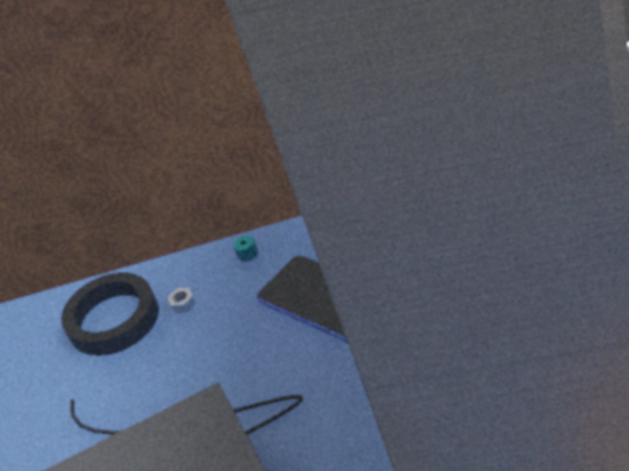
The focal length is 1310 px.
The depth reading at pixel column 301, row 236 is 1524 mm.
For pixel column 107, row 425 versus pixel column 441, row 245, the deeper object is pixel column 107, row 425.
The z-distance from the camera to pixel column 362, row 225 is 875 mm.
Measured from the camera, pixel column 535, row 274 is 907 mm away.
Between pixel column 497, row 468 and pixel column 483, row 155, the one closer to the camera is pixel column 483, row 155.
